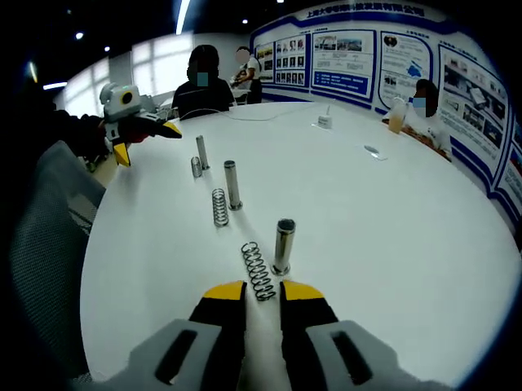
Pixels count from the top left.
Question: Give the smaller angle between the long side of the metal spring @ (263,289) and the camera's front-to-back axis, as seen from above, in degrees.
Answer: 17

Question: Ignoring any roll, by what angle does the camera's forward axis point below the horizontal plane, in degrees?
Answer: 39

